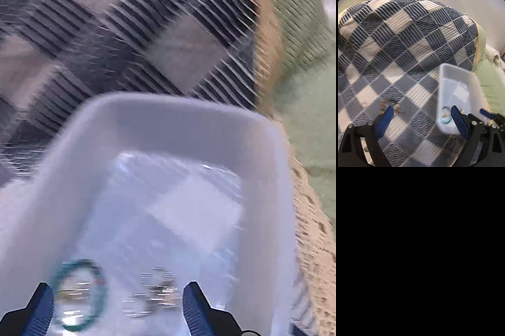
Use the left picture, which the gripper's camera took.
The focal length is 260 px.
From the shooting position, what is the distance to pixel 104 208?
26.6 centimetres

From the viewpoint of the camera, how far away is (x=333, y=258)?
191 millimetres

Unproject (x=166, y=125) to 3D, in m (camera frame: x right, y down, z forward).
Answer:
(-0.001, -0.049, 0.300)

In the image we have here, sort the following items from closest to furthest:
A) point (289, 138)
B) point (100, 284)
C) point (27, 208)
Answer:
point (27, 208), point (100, 284), point (289, 138)

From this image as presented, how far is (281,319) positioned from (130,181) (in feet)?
0.692

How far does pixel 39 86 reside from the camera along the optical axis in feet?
0.931

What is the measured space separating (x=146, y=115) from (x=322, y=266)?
0.775ft

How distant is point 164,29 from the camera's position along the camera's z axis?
0.277 m

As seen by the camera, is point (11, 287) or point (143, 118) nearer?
point (11, 287)

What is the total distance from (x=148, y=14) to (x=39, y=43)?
127mm

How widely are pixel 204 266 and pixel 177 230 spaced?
0.145 ft

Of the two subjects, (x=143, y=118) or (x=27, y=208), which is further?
(x=143, y=118)

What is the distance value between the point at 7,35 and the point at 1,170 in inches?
7.00

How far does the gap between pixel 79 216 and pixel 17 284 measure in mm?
97

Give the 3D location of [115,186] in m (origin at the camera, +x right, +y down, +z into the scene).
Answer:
(-0.058, 0.020, 0.288)

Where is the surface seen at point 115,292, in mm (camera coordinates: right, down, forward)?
(-43, 106, 204)

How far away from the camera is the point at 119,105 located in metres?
0.292

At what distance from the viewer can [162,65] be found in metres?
0.299

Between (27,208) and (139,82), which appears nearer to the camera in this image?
(27,208)

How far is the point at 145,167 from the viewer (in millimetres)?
308

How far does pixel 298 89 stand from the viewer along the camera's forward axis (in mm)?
311

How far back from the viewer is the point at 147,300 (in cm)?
20.1

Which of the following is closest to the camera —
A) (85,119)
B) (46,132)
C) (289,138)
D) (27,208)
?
(27,208)
